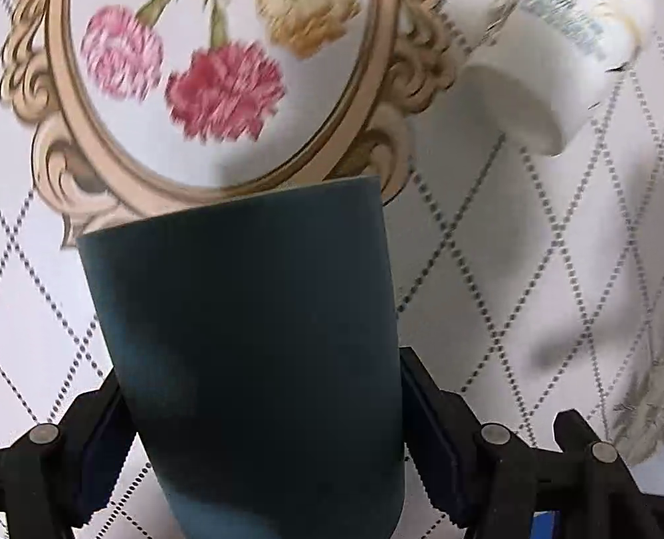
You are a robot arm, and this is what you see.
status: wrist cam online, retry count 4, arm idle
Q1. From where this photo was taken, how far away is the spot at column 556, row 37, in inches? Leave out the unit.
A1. 4.3

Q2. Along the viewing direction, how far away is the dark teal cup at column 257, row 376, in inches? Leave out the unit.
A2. 2.7

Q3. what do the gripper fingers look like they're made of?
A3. Black plastic, with metal pins

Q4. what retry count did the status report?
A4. The status reported a retry count of 4.

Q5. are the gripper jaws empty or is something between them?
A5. They have a dark teal object between them.

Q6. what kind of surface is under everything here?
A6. White patterned cloth with dotted diamond lines

